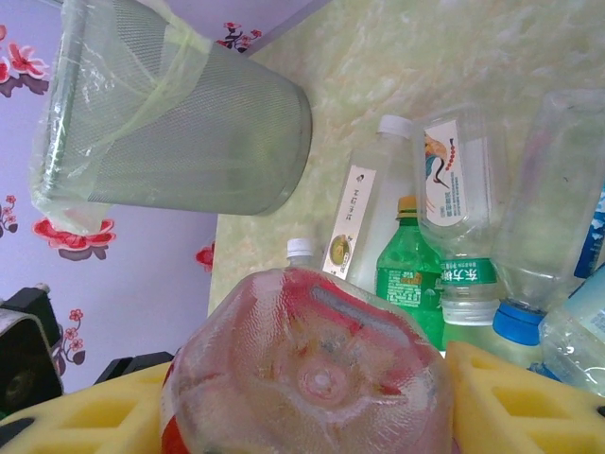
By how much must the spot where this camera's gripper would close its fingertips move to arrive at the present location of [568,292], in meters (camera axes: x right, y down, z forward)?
(0.155, 0.002, 0.124)

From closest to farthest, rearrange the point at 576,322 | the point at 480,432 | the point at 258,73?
the point at 480,432, the point at 576,322, the point at 258,73

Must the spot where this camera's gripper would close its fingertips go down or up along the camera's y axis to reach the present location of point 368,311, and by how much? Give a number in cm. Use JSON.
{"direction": "up", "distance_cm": 1.8}

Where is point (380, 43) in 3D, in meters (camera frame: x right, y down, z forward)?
(0.087, -0.211, 0.421)

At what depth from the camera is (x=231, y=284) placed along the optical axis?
630 millimetres

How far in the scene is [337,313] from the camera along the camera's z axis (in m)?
0.078

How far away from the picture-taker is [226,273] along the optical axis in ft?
2.124

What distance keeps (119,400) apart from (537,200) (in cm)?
24.7

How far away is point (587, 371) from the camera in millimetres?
198

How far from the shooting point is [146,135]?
0.371m

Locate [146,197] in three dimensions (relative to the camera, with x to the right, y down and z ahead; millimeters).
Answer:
(-191, -37, 441)

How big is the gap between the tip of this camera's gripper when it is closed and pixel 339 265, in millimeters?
257

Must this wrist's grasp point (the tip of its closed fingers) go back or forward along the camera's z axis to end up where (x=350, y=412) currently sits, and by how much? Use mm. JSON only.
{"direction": "back", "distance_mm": 27}

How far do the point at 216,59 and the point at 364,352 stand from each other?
1.368 ft

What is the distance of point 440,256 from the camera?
0.938ft

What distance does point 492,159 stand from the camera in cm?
26.3

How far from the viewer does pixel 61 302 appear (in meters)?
0.608

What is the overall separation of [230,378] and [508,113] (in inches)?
12.54

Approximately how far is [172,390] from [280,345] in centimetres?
2.1

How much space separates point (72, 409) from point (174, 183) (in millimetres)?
389

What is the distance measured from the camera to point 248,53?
2.312 ft

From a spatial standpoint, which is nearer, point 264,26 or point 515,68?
point 515,68

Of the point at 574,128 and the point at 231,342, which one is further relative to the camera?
the point at 574,128

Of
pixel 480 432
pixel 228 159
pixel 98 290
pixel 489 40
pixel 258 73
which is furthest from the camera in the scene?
pixel 98 290

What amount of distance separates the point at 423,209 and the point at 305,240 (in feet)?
0.576

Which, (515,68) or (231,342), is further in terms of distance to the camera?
(515,68)

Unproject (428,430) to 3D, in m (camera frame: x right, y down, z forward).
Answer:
(0.022, 0.037, 0.066)
